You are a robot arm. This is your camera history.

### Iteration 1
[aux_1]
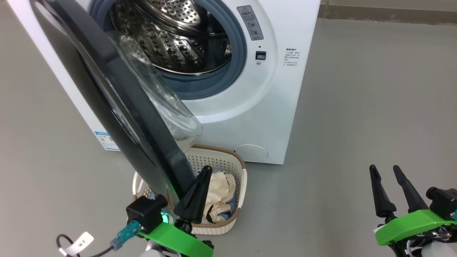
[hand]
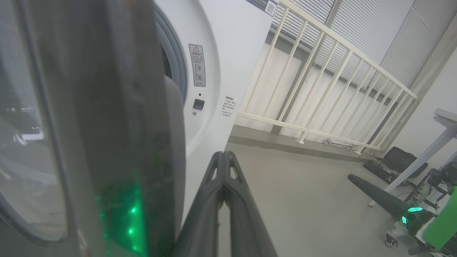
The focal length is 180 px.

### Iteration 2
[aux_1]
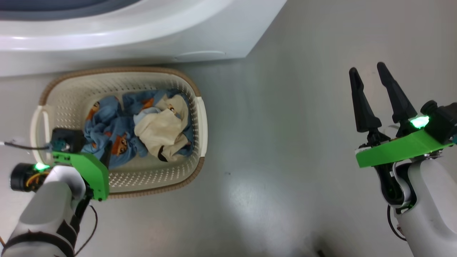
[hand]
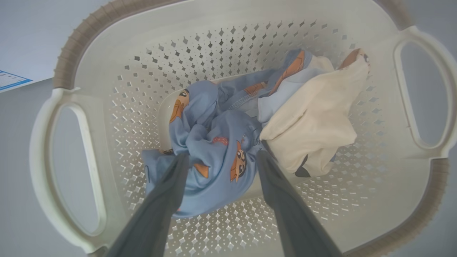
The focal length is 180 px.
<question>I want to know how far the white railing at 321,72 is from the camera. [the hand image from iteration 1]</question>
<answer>146 centimeters</answer>
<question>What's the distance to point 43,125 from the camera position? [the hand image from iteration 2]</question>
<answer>10 centimeters</answer>
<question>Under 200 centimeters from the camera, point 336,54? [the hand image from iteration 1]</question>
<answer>yes</answer>
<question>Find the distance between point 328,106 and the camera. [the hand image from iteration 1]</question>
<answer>168 centimeters</answer>
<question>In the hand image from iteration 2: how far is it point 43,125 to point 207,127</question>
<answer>13 centimeters</answer>
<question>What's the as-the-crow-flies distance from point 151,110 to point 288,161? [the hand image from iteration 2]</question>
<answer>18 centimeters</answer>
